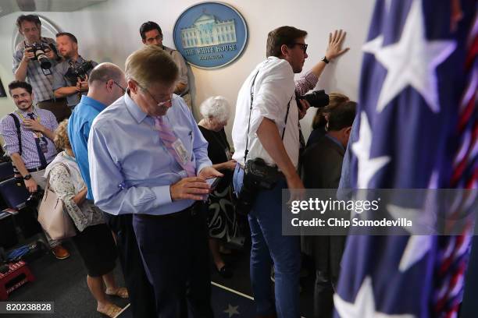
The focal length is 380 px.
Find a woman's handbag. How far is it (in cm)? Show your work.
Position in the image: (55, 214)
Edge pixels: (48, 174), (61, 238)
Size in pixels = √((61 - 48)² + (238 - 174)²) = 65 px
Actual size ≈ 38.5 cm
Depth = focal length × actual size / size in pixels = 380 × 38.5 / 65 = 225.1 cm
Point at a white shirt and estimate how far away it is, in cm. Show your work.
Position in the image: (267, 107)
Edge pixels: (258, 157), (276, 58)
Size in pixels = √((276 - 258)² + (157 - 58)²) = 101 px
Actual size ≈ 44.3 cm
Depth = focal length × actual size / size in pixels = 380 × 44.3 / 101 = 166.7 cm
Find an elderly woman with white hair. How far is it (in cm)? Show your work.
Position in the image: (224, 188)
Edge pixels: (215, 97), (226, 277)
Size in pixels = √((226 - 215)² + (277 - 97)²) = 180 px
Actual size ≈ 127.0 cm
Depth = focal length × actual size / size in pixels = 380 × 127.0 / 180 = 268.1 cm
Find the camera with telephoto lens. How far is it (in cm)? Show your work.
Position in the image: (255, 183)
Edge pixels: (238, 212), (266, 164)
Size in pixels = √((266 - 238)² + (212 - 164)²) = 56 px
Actual size ≈ 25.0 cm
Depth = focal length × actual size / size in pixels = 380 × 25.0 / 56 = 169.6 cm
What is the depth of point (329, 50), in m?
2.513
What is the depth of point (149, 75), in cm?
146.0
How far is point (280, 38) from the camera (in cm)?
179.9
